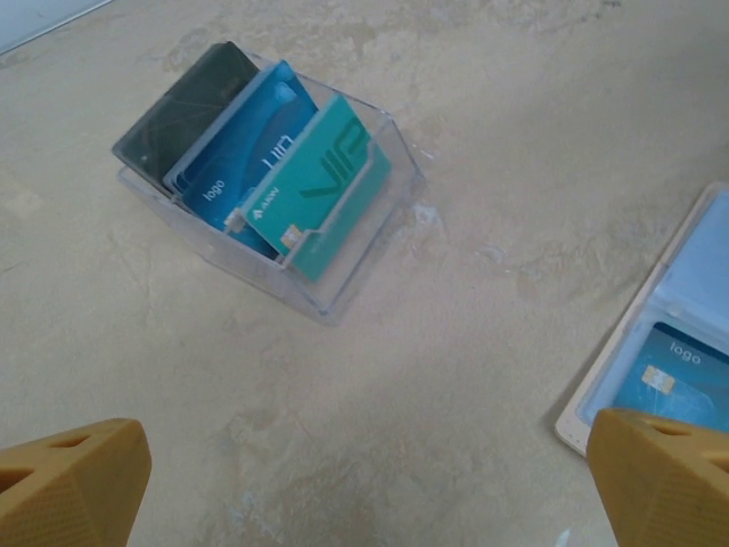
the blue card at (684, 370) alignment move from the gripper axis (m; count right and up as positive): 0.13, -0.05
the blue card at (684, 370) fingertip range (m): 0.16
